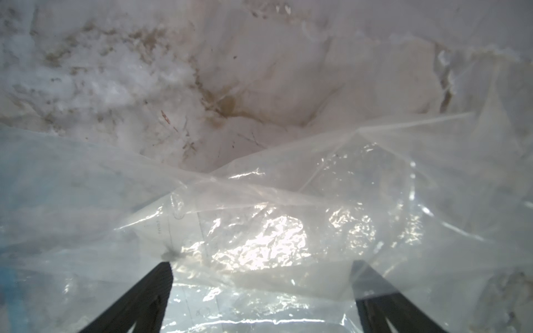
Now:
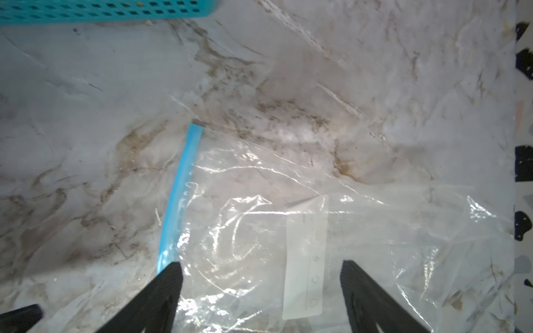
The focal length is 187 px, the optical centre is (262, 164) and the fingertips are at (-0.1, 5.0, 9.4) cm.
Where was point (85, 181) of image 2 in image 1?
out of view
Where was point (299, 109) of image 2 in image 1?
[106, 33]
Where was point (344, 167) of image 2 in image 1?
[224, 103]
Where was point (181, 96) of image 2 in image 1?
out of view
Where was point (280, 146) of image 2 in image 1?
[105, 110]
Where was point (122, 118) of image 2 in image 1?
out of view
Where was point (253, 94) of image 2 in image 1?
[31, 46]
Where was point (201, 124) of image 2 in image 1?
out of view
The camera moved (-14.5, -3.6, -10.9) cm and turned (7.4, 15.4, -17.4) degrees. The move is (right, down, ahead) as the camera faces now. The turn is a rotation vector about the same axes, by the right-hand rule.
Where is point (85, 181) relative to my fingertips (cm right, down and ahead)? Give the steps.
Same point in image 1: out of view, so can't triangulate
Depth by eye ~ 18.3 cm
Right of the camera = (x - centre x) * depth / focal length = (85 - 262) * 18.3 / 187 = -17.3 cm
Down from the camera = (y - centre y) * depth / focal length = (181 - 164) * 18.3 / 187 = 1.7 cm
Offset = (right, down, depth) - fingertips = (-17.3, 1.7, 18.3) - (-0.1, 5.0, 9.4) = (-17.2, -3.3, 8.9) cm
Between the fingers? no
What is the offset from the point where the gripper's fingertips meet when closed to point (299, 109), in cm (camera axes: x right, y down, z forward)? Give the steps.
Same point in image 1: (106, 33)
Lens distortion: small
Corrected for the turn = (106, 33) rotated by (-7.4, -15.4, 17.4) degrees = (79, -16)
Shift in x = 79 - 299 = -220 px
Pixels from centre = 79 - 262 = -183 px
Depth = (focal length * move right - pixels from centre * move ahead) / shift = (187 * (-14.5) - (-183) * (-10.9)) / (-220) = (-2711.5 - 1994.7) / (-220) = -4706.2 / (-220) = 21.4 cm
Right of the camera ~ 4.2 cm
Down from the camera ~ -6.0 cm
Offset = (right, down, depth) - fingertips = (4.2, -6.0, 21.4) - (-0.1, 5.0, 9.4) = (4.3, -11.0, 12.0) cm
Between the fingers? no
